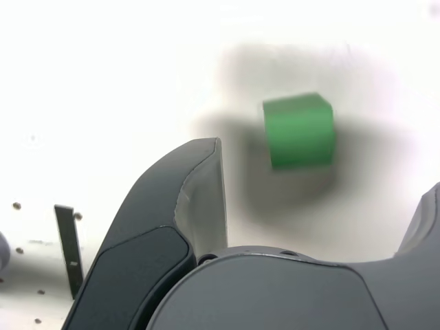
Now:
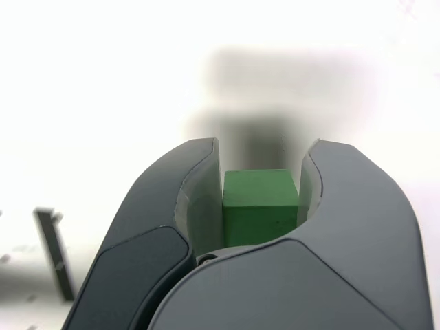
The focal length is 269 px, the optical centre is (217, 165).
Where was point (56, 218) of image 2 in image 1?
[75, 217]
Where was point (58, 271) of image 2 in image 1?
[69, 267]
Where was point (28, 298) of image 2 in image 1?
[38, 292]
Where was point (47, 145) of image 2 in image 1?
[76, 144]
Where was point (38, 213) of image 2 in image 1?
[56, 210]
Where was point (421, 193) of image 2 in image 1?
out of view
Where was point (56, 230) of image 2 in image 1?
[75, 229]
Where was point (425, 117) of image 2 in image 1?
out of view
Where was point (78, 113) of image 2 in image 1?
[112, 115]
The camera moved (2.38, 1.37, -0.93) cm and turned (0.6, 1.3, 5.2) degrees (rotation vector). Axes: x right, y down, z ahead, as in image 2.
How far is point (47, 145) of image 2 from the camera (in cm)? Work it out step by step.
In image 1: (76, 144)
Lens distortion: small
With the camera's turn undone = (76, 144) rotated by (-0.6, -1.3, -5.2) degrees = (67, 160)
Shift in x = 67 - 47 = 20 px
Pixels from centre = 67 - 217 = -150 px
Depth = (focal length * move right - pixels from centre * move ahead) / shift = (269 * 2.38 - (-150) * (-0.93)) / 20 = (640.22 - 139.5) / 20 = 500.72 / 20 = 25.0 cm
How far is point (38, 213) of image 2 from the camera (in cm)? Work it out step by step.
In image 1: (56, 210)
Lens distortion: small
With the camera's turn undone = (56, 210) rotated by (-0.6, -1.3, -5.2) degrees = (52, 228)
Shift in y = 228 - 213 = 15 px
Pixels from centre = 228 - 165 = 63 px
Depth = (focal length * move down - pixels from centre * move ahead) / shift = (269 * 1.37 - 63 * (-0.93)) / 15 = (368.53 - (-58.59)) / 15 = 427.12 / 15 = 28.5 cm
